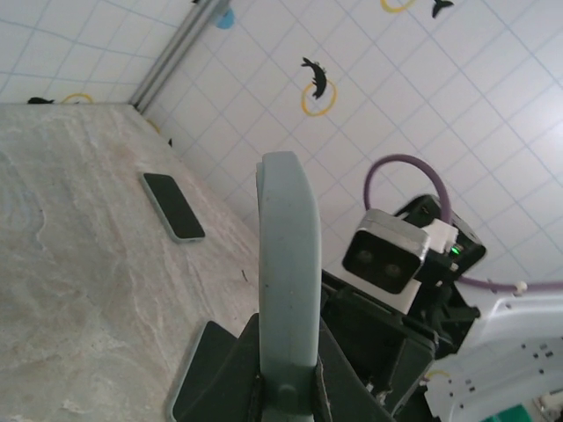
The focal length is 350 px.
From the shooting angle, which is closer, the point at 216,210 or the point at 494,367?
the point at 494,367

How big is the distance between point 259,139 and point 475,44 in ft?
1.498

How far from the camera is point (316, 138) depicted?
0.746 meters

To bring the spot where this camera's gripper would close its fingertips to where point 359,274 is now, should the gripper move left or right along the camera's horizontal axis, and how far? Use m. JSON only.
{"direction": "right", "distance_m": 0.050}

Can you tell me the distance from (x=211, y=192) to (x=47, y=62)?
0.361 meters

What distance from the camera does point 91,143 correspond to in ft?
1.884

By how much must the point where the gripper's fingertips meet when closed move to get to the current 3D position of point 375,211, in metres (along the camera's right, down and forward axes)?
(0.057, -0.034, 0.116)

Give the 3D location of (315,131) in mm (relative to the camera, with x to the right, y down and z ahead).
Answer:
(75, -174, 741)

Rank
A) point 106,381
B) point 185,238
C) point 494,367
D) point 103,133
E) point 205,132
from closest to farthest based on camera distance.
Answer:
point 106,381, point 494,367, point 185,238, point 103,133, point 205,132

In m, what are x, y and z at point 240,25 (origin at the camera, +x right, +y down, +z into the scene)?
(-0.083, -0.390, 0.711)

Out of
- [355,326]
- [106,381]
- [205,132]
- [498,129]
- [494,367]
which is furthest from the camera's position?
[205,132]

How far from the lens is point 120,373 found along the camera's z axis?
36.5 centimetres

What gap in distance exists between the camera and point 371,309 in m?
0.229

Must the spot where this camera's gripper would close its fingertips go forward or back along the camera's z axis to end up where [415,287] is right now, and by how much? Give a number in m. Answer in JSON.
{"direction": "forward", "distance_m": 0.126}

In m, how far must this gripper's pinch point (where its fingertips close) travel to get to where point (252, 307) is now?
0.519

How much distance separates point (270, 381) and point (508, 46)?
763 mm

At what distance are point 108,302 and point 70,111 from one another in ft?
1.219

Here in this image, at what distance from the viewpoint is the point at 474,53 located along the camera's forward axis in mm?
631

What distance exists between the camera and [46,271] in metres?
0.379

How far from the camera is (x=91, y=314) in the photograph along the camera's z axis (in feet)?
1.261

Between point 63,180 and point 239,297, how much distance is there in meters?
0.320

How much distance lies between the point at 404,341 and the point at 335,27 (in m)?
0.638

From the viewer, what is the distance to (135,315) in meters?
0.423

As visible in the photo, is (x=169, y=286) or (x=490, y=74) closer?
(x=169, y=286)

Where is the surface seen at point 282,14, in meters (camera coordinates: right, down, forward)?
(0.005, -0.398, 0.687)

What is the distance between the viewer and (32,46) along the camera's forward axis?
0.483 m

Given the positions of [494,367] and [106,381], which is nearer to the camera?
[106,381]
